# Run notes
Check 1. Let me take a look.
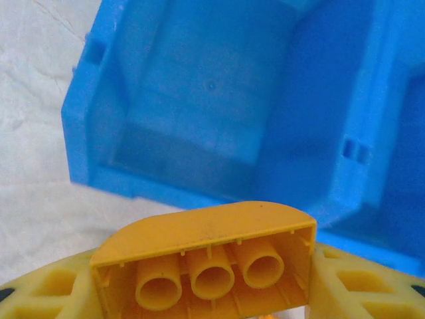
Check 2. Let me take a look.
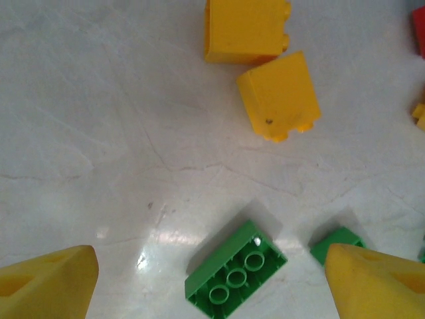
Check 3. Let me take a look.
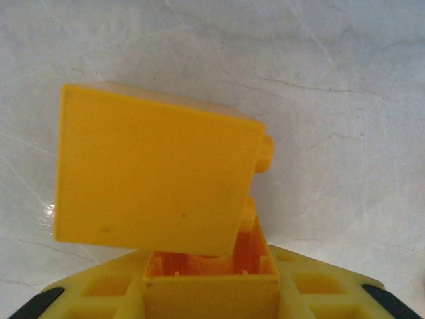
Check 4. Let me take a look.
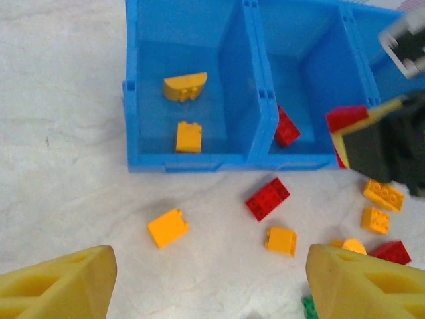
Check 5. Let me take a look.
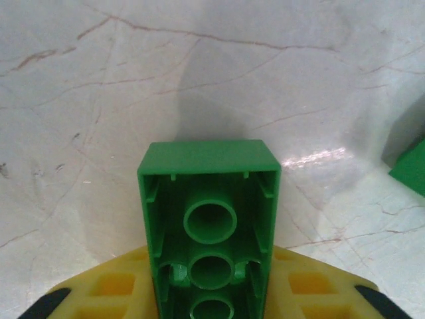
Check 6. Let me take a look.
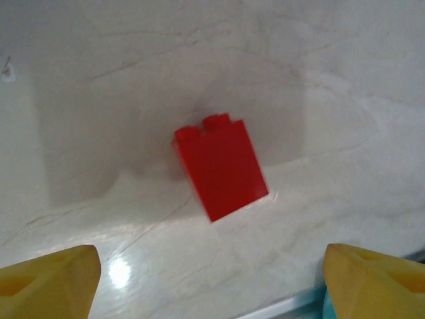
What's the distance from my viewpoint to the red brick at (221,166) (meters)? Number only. 0.118
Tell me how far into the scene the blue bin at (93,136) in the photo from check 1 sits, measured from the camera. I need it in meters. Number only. 0.142
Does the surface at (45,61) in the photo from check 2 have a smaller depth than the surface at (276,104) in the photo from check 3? No.
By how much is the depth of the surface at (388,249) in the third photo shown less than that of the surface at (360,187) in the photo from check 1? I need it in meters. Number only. 0.043
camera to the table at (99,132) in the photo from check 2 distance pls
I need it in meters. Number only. 0.163
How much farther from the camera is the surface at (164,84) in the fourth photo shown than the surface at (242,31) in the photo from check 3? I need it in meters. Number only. 0.287
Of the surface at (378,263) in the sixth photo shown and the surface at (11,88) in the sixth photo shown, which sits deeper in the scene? surface at (11,88) in the sixth photo shown
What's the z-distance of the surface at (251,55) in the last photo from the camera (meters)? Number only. 0.144
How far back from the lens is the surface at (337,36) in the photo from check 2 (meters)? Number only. 0.167
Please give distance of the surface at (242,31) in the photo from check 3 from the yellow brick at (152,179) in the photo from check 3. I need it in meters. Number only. 0.051
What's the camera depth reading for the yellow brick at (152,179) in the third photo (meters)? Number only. 0.051
